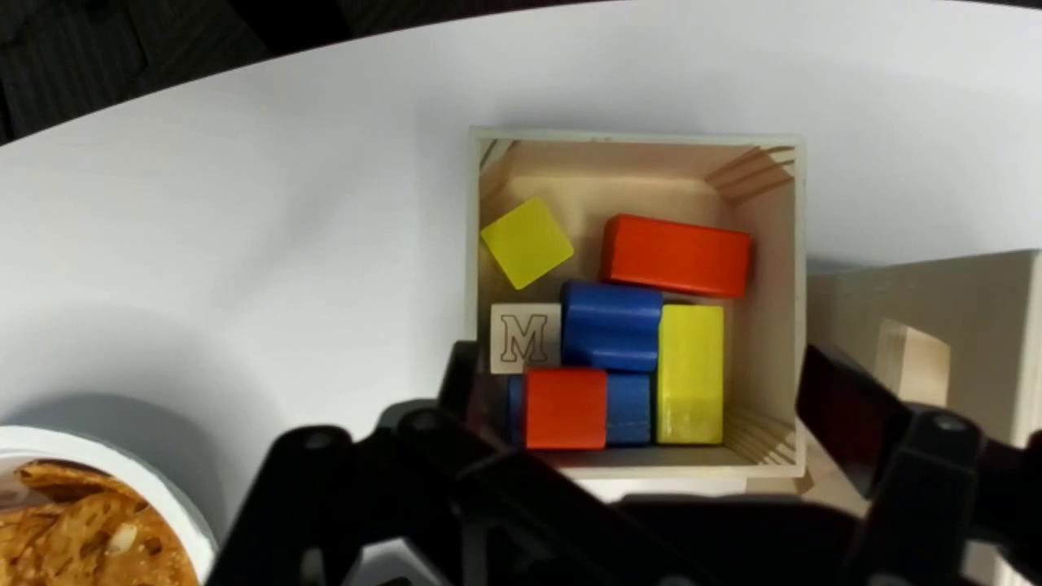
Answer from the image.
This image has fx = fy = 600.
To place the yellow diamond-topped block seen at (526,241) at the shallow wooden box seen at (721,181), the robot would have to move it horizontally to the right in the image.
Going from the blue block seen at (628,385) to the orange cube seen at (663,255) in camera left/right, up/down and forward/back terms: 0.016 meters right, 0.056 meters up and 0.005 meters forward.
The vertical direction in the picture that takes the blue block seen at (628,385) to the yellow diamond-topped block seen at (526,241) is up.
